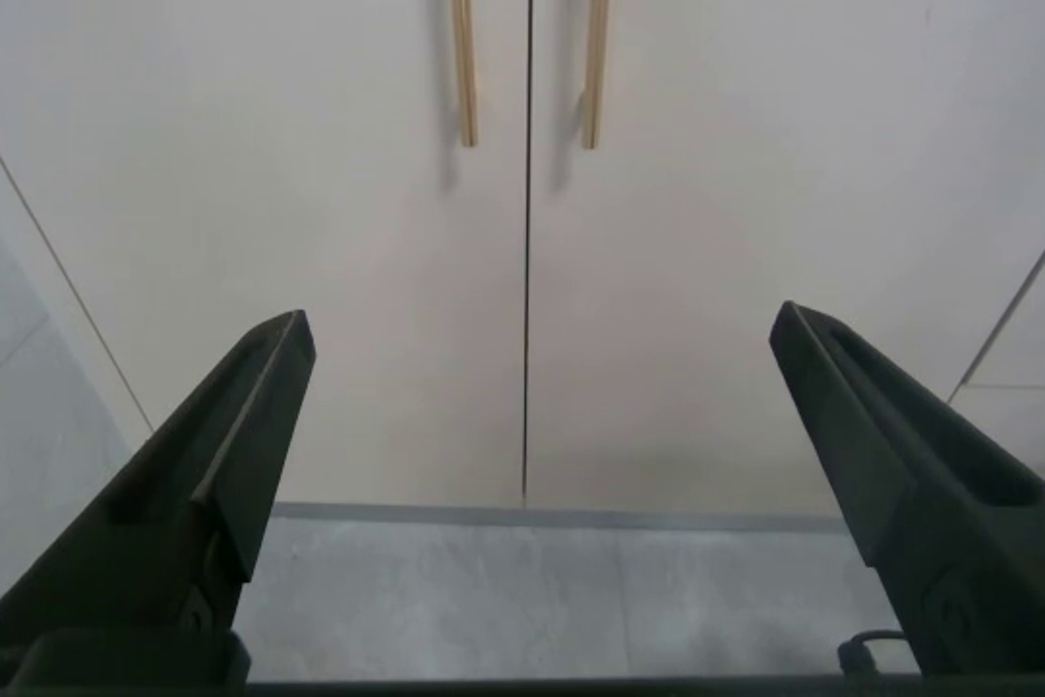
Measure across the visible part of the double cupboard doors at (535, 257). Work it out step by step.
Physical size ≈ 81.1 cm
Endpoints: (59, 257), (1036, 257)
Size in pixels = 1036 − 59 = 977 px
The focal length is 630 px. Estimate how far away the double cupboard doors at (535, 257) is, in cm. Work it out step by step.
Depth = focal length × physical size ÷ size in pixels = 630 × 81.1 ÷ 977 = 52.3 cm
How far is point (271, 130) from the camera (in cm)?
45.2
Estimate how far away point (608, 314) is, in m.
0.552
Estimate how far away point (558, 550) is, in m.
0.814
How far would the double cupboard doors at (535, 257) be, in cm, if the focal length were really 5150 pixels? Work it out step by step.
Depth = focal length × physical size ÷ size in pixels = 5150 × 81.1 ÷ 977 = 427.5 cm
